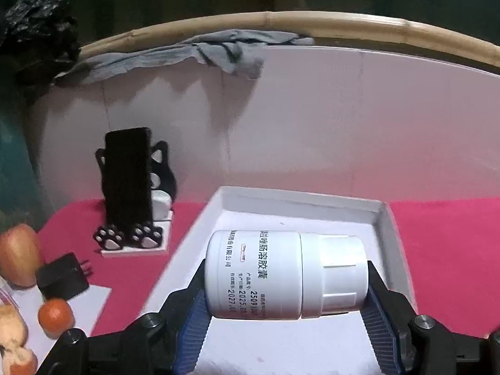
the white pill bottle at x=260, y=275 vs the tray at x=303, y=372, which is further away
I'd go with the tray.
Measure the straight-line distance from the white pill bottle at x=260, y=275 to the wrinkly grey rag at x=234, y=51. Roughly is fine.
Roughly 34 cm in a straight line.
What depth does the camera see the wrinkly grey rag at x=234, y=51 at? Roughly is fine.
Around 34 cm.
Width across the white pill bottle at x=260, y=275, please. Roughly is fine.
Somewhere near 3 cm.
